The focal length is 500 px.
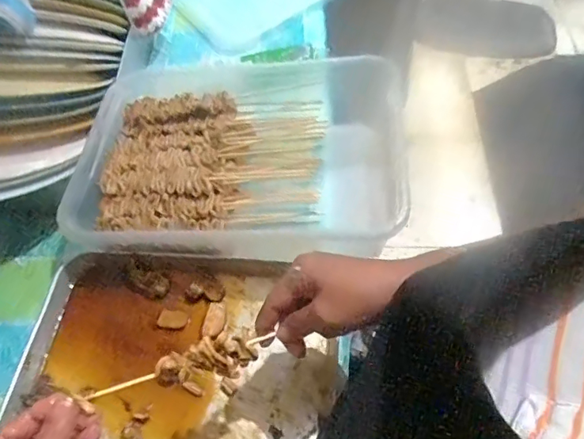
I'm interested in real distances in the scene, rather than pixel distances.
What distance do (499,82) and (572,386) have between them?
171.6 centimetres

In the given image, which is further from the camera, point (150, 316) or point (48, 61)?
point (48, 61)

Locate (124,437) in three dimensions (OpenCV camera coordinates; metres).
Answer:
(-0.149, 0.194, 0.445)

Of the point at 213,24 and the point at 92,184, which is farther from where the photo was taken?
the point at 213,24

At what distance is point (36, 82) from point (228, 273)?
310 millimetres

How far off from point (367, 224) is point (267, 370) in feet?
0.664

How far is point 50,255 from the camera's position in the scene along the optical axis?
589mm

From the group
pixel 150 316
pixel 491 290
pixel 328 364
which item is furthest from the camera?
pixel 150 316

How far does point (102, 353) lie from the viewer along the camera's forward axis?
0.500 meters

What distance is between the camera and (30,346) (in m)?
0.484

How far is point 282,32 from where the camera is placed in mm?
757

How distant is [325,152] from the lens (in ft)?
2.009

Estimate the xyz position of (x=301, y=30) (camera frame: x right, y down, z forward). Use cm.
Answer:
(1.3, -28.0, 73.9)

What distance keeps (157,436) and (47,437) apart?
14.2 cm

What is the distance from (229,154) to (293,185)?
8.5cm

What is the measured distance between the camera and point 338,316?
1.143 feet

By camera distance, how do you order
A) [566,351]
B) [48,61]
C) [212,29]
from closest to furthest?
[566,351], [48,61], [212,29]

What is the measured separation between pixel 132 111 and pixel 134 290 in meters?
0.225

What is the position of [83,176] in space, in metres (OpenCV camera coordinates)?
(-0.231, -0.048, 0.553)

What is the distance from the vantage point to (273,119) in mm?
618

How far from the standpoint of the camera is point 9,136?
53.9cm

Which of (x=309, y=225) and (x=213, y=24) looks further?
(x=213, y=24)

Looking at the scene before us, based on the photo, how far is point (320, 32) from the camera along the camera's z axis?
73.7cm
